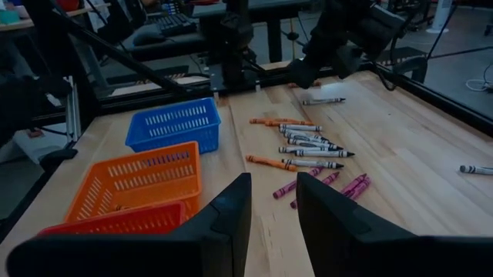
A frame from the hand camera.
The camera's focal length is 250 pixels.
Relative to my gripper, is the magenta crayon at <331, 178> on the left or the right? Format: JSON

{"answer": "right"}

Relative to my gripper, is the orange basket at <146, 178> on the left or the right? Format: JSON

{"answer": "left"}

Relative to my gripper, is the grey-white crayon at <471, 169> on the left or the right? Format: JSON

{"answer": "right"}

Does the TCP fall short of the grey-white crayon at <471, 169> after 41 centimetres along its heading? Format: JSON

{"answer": false}

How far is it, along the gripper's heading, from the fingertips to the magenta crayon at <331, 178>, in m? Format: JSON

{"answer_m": 0.214}

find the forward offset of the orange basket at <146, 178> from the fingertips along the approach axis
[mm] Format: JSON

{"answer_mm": 235}

